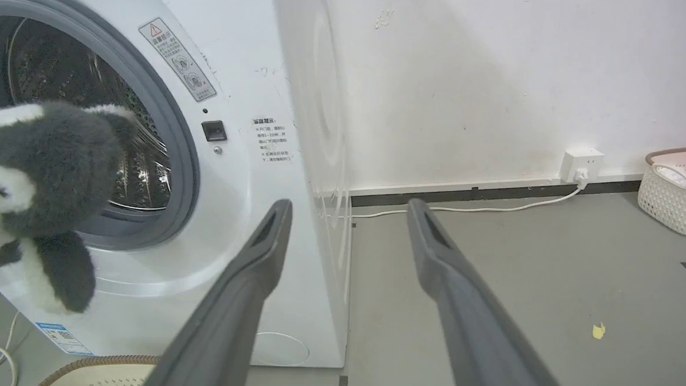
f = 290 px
Estimate the real-world distance between point [525, 163] and the warning-triangle sticker at [178, 60].
0.897 meters

Give a pixel on a washing machine, and its distance along the optical axis in m.
[250, 71], 0.253 meters

